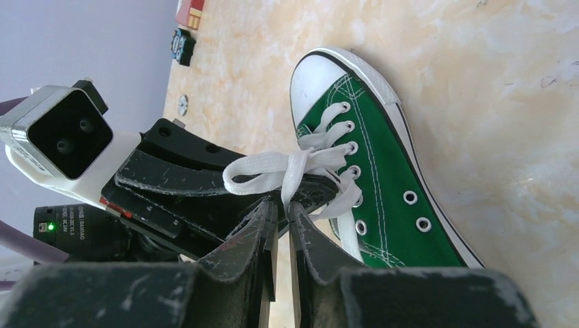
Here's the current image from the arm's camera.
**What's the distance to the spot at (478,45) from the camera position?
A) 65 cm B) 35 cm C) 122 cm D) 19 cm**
D) 19 cm

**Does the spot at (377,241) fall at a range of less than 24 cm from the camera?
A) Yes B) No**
A) Yes

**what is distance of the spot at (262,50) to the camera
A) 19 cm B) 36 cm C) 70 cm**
B) 36 cm

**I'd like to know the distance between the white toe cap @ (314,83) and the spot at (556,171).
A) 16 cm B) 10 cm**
A) 16 cm

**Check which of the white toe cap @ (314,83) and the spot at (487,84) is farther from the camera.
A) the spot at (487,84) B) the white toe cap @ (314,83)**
B) the white toe cap @ (314,83)

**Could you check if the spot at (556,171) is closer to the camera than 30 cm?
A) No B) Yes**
B) Yes

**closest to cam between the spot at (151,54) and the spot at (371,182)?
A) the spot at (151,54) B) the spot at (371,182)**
B) the spot at (371,182)

